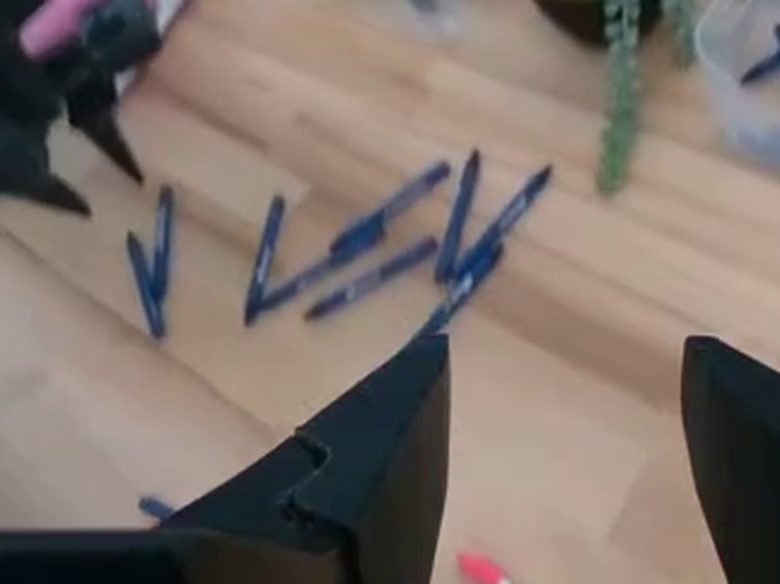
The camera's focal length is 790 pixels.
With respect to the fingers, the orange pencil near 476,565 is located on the left.
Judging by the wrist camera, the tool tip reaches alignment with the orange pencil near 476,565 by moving down.
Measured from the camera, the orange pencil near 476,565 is 36.1cm away.
